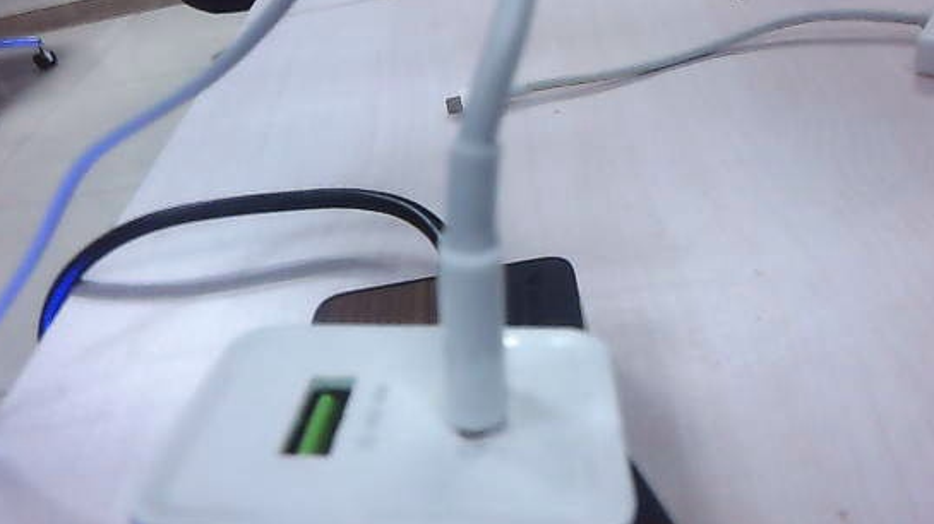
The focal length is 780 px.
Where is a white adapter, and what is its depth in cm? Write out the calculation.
Pixel: (386, 492)
Edge pixels: (167, 447), (624, 447)
Size in the image = 624 − 167 = 457 px
Actual size ≈ 4.3 cm
Distance = focal length × actual size / size in the image = 780 × 4.3 / 457 = 7.3 cm
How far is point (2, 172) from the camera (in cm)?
220.1
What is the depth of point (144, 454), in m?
0.224
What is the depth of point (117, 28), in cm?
302.8
